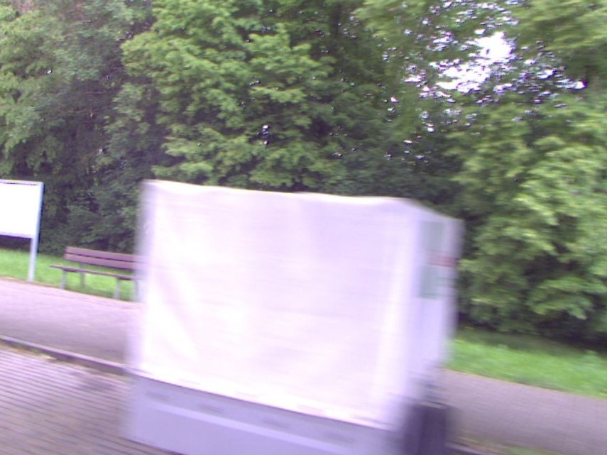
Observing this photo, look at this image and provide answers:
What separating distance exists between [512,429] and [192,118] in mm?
14800

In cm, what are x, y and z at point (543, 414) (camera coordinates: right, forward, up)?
(216, 696, -167)

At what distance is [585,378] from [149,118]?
16.6 meters

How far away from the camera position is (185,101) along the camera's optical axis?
63.6 ft

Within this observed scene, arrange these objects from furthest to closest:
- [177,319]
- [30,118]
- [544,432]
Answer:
[30,118], [544,432], [177,319]

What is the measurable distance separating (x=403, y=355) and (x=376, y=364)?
0.64 feet

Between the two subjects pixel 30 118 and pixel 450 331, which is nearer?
pixel 450 331

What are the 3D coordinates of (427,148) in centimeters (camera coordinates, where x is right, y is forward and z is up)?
(374, 2315, 235)

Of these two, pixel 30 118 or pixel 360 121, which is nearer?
pixel 360 121

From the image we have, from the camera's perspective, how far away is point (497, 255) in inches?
515

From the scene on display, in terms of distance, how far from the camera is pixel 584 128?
12691 mm

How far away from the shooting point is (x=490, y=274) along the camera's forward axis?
42.9 feet

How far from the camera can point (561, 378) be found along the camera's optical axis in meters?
9.03

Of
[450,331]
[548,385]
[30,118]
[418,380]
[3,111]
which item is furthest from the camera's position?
[3,111]

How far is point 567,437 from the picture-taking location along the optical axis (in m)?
6.25

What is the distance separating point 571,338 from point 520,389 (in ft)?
30.9

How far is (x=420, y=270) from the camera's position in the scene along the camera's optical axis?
333cm

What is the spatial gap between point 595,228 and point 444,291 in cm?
829

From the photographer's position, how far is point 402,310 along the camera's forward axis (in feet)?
9.70

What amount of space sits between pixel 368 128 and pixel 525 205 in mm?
7959

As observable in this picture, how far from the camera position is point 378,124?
64.8 ft

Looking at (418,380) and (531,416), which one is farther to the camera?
(531,416)

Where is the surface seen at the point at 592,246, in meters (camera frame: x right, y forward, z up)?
(4.41, 12.01, -0.31)
